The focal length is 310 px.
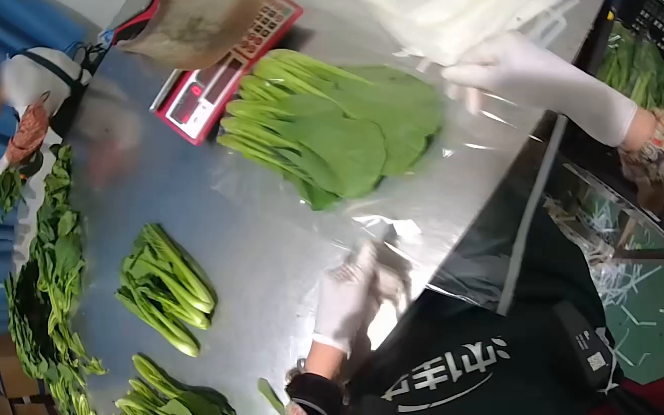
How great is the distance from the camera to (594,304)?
287 mm

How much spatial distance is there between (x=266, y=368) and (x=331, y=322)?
218 mm

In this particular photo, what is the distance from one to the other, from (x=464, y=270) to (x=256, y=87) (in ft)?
1.353

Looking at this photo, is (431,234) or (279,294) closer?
(431,234)

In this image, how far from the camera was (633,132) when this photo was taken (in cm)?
15.0

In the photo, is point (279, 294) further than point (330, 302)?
Yes

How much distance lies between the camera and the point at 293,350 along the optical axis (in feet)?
1.369

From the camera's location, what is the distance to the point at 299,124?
1.347 ft

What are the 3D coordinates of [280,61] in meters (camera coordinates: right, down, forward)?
(-0.084, -0.217, 0.428)

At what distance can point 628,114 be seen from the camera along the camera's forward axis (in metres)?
0.148

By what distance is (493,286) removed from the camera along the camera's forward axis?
0.317 meters

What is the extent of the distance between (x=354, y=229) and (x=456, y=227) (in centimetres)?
13.0

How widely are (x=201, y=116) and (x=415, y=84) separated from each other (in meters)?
0.353

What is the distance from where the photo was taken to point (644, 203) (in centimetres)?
17.6

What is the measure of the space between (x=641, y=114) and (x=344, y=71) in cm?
35.5

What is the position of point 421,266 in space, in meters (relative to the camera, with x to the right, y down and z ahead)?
(0.111, 0.074, 0.371)

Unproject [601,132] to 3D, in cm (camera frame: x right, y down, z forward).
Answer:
(20.8, -6.1, 17.0)

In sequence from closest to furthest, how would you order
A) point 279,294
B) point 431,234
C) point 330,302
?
point 330,302 < point 431,234 < point 279,294

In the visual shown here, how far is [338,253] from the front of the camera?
1.324ft

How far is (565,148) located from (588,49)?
0.255 m

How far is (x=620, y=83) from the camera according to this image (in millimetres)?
390

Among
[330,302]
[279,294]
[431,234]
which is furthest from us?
[279,294]
